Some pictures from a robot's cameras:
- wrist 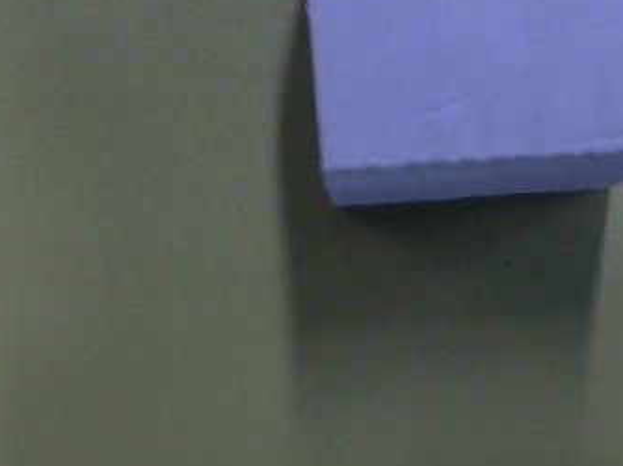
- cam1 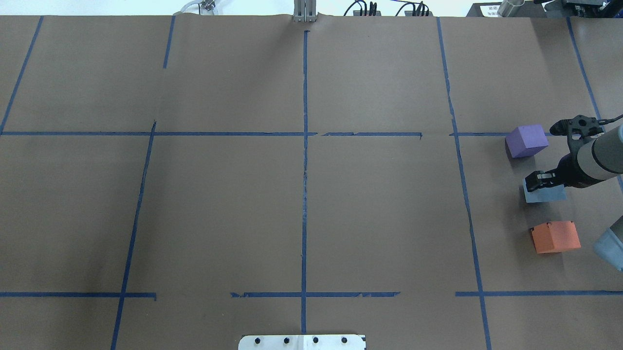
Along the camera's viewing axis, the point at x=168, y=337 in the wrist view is 186 millimetres out.
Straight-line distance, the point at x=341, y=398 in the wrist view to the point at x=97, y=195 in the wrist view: 68 millimetres.
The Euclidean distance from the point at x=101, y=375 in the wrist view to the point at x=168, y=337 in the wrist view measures 16 millimetres.
